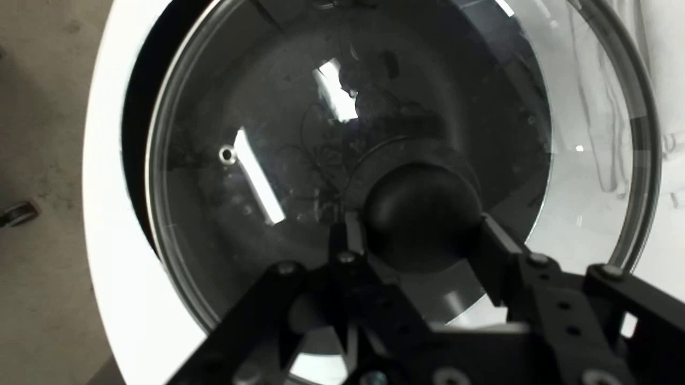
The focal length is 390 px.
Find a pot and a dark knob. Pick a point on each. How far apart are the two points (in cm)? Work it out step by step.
Pot: at (133, 133), depth: about 19.9 cm
Dark knob: at (422, 209), depth: about 15.2 cm
Offset in the image plane: about 14.2 cm
Depth offset = 19.9 - 15.2 = 4.7 cm
Total distance = sqrt(offset in the image plane^2 + depth offset^2) = sqrt(14.2^2 + 4.7^2) = 15.0 cm
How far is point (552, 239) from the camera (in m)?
0.357
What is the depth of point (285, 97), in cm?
20.6
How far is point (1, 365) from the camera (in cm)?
111.7
